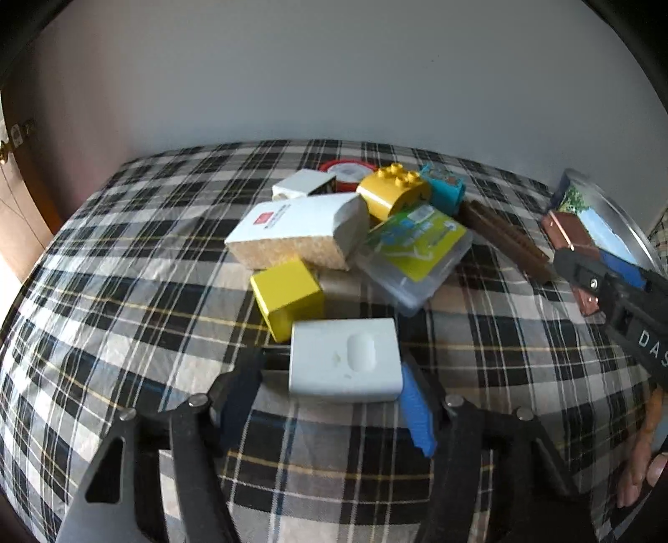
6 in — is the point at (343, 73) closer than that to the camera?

No

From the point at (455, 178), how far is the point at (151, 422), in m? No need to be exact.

0.26 m

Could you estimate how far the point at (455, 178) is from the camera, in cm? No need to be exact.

19 cm

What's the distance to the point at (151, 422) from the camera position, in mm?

63 mm

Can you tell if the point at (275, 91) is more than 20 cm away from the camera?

Yes

